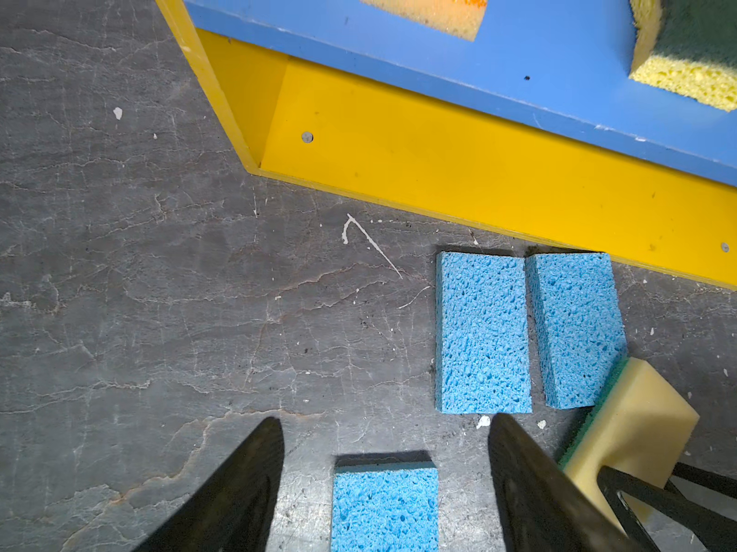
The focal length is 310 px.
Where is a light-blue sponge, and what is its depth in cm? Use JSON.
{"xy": [383, 495], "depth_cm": 21.6}
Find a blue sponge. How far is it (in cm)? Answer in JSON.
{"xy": [579, 328], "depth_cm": 26.5}
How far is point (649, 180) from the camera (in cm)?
31.7
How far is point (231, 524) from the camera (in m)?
0.066
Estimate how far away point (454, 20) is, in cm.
13.6
